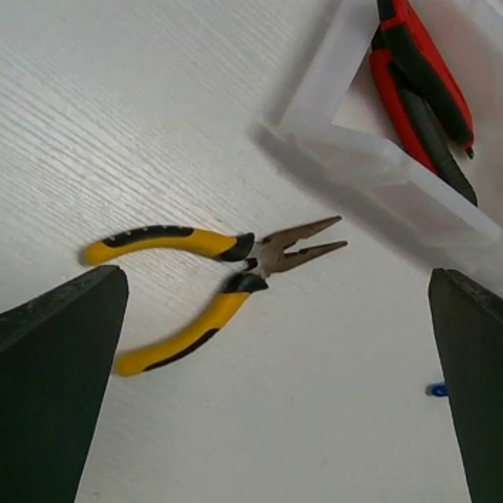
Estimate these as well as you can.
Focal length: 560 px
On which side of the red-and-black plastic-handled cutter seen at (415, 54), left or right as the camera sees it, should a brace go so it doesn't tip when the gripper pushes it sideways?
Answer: right
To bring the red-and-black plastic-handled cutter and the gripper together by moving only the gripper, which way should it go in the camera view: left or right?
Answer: right
